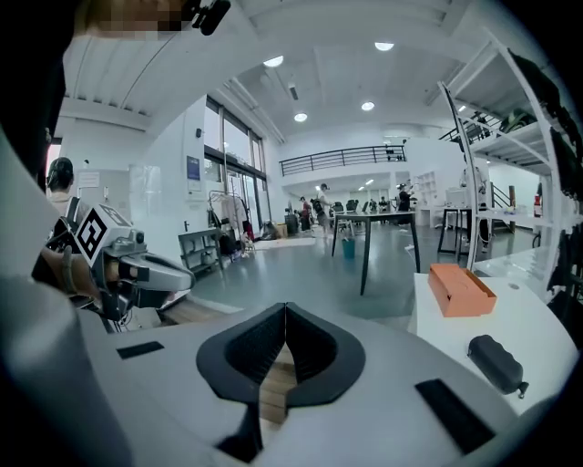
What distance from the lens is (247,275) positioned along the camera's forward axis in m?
2.021

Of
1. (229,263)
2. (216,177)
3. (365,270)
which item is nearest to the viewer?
(365,270)

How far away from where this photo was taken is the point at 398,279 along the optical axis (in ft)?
4.151

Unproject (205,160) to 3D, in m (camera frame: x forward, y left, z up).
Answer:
(2.793, 2.047, 1.817)

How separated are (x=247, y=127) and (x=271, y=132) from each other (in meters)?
1.268

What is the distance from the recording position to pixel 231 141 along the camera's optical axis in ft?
11.969

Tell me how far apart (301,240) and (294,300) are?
114.24 inches

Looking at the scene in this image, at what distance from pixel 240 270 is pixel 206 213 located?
1305 millimetres

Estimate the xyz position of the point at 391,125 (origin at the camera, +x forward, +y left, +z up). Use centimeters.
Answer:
(469.2, -486.2, 527.9)

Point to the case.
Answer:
(496, 363)

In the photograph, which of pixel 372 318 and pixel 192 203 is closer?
pixel 372 318

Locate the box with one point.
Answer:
(460, 288)

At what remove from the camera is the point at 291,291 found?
1.455m

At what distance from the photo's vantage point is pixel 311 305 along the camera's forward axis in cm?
116.7

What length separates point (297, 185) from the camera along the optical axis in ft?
19.632

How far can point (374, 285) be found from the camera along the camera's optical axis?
126.5 centimetres

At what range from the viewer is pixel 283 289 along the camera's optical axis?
1.508 metres

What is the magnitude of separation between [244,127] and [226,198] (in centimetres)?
339.3

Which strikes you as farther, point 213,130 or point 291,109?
point 291,109
